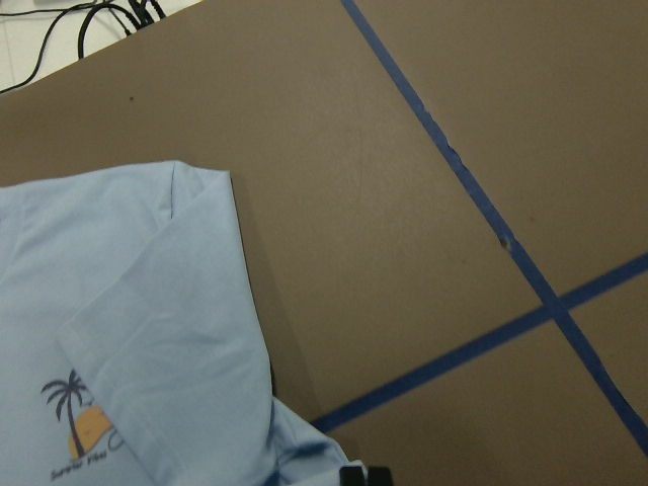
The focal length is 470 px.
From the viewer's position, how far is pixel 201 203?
35.8 centimetres

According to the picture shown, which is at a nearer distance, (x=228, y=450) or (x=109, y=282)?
(x=228, y=450)

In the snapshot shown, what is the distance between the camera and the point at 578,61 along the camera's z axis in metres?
0.363

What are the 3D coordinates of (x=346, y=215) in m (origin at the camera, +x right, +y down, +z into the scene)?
(0.016, -0.019, 0.344)

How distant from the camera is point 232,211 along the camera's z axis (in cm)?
35.1

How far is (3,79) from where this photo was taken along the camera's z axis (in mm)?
618

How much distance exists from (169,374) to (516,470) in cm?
22.2

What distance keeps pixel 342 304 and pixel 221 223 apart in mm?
109

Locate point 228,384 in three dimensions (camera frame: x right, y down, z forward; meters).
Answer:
(-0.062, 0.092, 0.301)

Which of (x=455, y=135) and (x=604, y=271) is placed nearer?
(x=604, y=271)

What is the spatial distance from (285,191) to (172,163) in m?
0.099

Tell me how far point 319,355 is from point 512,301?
0.130 metres

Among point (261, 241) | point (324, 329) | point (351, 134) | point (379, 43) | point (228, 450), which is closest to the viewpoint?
point (228, 450)

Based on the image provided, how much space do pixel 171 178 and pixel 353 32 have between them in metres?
0.203

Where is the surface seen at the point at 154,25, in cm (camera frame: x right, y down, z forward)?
(-16.7, -21.1, 45.8)

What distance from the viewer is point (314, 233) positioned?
343 mm

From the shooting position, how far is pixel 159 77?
0.430m

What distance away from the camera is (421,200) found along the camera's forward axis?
1.112 ft

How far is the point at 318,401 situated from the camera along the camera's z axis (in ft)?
0.973

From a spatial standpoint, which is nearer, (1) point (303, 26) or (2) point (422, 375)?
(2) point (422, 375)

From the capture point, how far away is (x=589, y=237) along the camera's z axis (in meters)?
0.309

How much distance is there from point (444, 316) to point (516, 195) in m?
0.102

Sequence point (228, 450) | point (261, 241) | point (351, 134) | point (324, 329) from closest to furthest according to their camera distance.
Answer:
point (228, 450) → point (324, 329) → point (261, 241) → point (351, 134)
